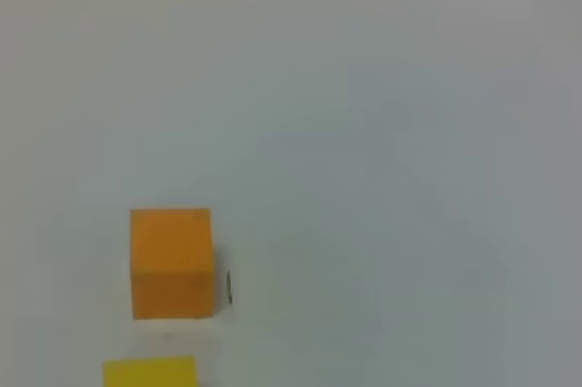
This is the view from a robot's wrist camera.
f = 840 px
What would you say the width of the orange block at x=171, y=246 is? Somewhere near 3.8 cm.
